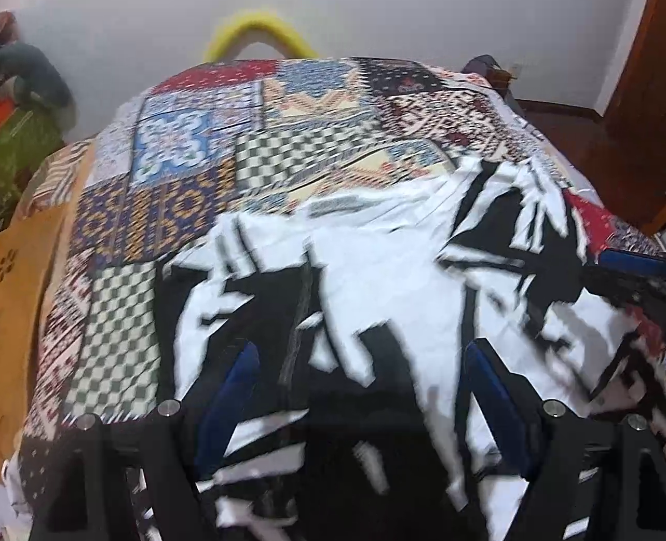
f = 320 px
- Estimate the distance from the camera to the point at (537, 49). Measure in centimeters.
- 112.7 cm
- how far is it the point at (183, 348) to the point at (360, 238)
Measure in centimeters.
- 16.1 cm
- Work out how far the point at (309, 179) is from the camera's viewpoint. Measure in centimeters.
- 36.1 cm
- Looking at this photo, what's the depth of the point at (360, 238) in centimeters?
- 25.1 cm
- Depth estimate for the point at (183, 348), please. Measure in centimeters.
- 21.1 cm
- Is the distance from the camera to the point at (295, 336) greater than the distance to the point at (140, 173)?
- no
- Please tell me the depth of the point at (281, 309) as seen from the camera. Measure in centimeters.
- 21.7 cm
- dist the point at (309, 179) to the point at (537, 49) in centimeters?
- 171.0 cm
